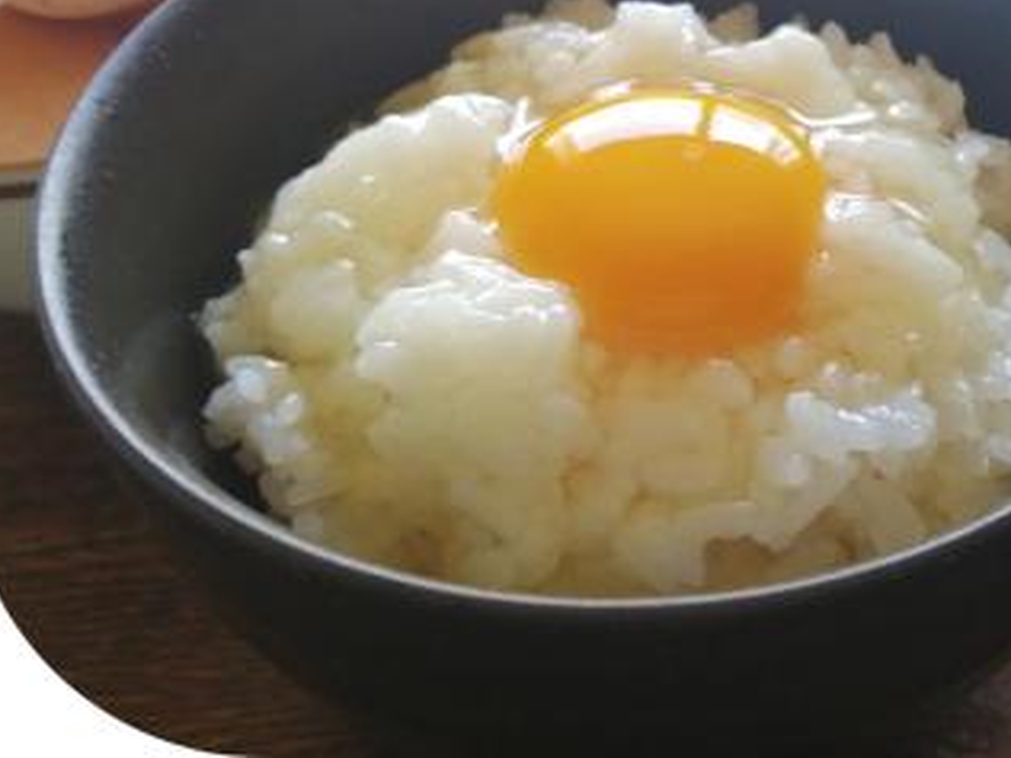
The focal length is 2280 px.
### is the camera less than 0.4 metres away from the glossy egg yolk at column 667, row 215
Yes.

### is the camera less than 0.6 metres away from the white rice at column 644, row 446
Yes.

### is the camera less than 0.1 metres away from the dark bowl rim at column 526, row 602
No.

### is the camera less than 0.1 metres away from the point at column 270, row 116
No.

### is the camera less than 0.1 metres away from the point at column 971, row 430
No.

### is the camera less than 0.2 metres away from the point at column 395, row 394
No.

